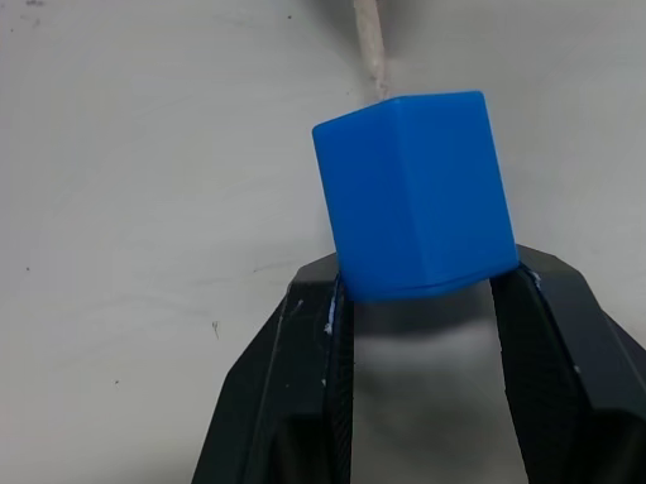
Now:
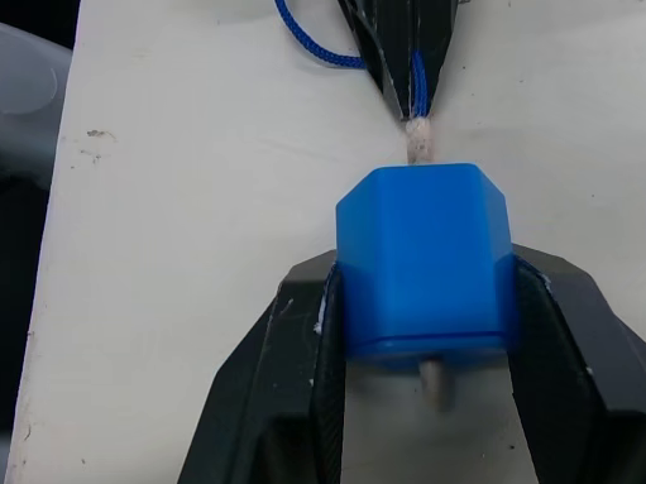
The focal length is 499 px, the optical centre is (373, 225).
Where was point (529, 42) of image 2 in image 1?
out of view
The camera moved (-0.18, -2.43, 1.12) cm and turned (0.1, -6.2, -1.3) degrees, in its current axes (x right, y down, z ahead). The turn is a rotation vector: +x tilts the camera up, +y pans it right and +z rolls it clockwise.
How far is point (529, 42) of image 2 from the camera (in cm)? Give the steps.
Match in image 1: out of view, so can't triangulate
Depth by eye ≈ 11.9 cm
